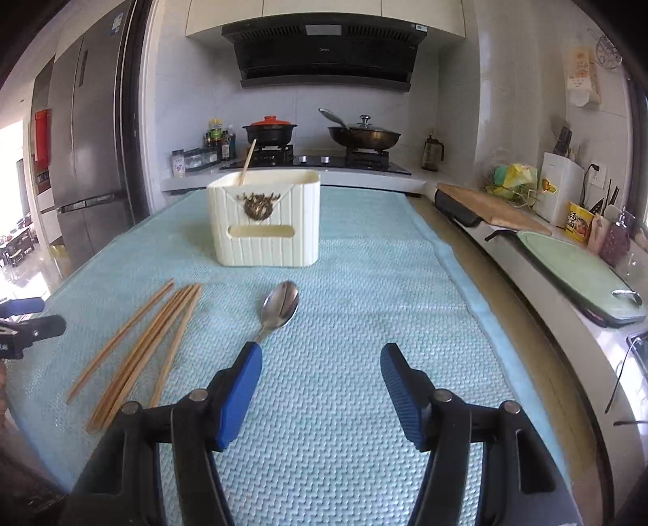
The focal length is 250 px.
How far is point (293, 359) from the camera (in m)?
0.232
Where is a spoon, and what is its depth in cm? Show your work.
Position in the image: (280, 306)
Edges: (262, 304), (288, 321)
Apparent size = √((288 - 262)² + (321 - 304)²) = 31 px
True size ≈ 3.6 cm
Distance = focal length × true size / apparent size = 250 × 3.6 / 31 = 29.0 cm
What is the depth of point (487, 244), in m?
0.407
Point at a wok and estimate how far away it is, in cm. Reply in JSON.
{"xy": [367, 136], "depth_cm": 86.4}
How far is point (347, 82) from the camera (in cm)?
97.5
